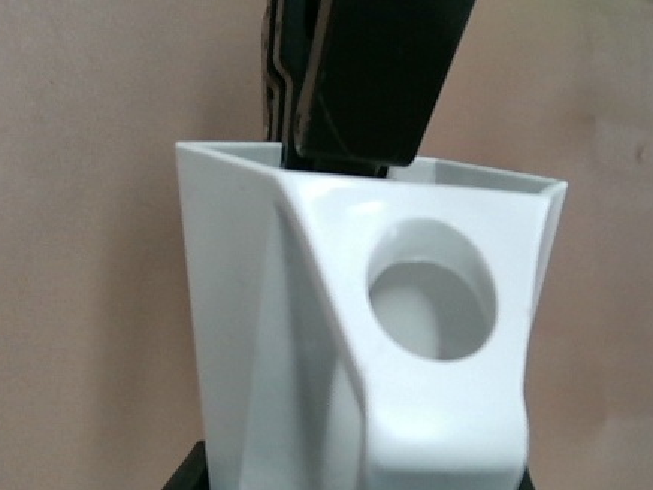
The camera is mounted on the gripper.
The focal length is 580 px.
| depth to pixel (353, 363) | 90 mm. |
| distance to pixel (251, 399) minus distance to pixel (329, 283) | 25 mm. |
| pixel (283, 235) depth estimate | 102 mm. |
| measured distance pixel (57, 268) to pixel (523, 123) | 466 mm. |
